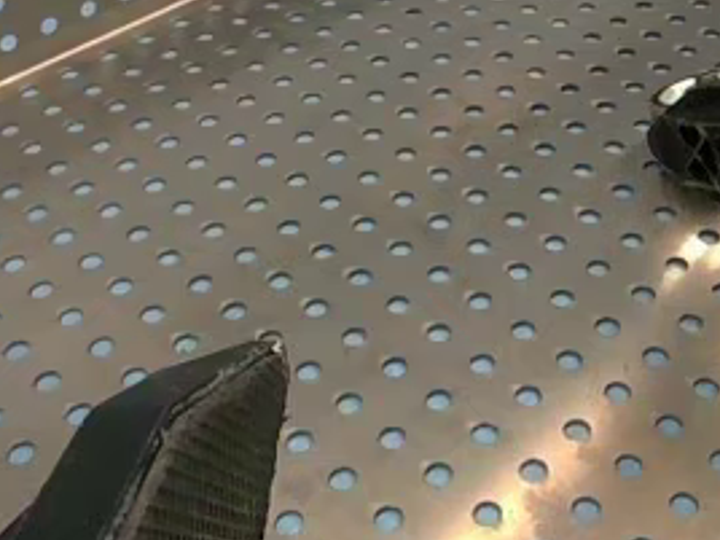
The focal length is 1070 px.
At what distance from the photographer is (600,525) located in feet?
0.746

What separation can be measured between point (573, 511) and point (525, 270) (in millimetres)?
79

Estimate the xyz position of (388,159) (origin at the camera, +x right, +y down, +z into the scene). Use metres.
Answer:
(0.009, -0.034, 0.325)

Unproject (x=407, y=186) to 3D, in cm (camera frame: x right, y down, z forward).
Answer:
(1.5, -2.5, 31.5)

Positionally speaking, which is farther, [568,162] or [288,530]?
[568,162]

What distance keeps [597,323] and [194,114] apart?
152 millimetres

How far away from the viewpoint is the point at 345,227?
12.03 inches

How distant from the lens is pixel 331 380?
0.266m

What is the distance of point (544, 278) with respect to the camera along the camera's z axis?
284mm

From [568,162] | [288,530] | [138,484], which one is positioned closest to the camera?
[138,484]

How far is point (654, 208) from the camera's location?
30.1cm

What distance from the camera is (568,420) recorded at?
0.249 metres

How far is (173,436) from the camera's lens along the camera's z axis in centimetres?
8.3

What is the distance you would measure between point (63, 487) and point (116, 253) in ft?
0.766

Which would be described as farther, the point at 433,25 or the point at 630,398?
the point at 433,25

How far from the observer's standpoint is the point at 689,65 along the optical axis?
348mm

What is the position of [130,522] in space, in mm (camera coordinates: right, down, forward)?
(-15, 17, 74)

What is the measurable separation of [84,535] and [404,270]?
0.723 feet

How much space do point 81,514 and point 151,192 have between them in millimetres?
255

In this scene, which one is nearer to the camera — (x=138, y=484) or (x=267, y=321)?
(x=138, y=484)

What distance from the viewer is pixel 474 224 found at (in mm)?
302

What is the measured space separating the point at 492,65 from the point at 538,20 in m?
0.033

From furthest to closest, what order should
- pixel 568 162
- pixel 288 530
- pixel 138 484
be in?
pixel 568 162 > pixel 288 530 > pixel 138 484
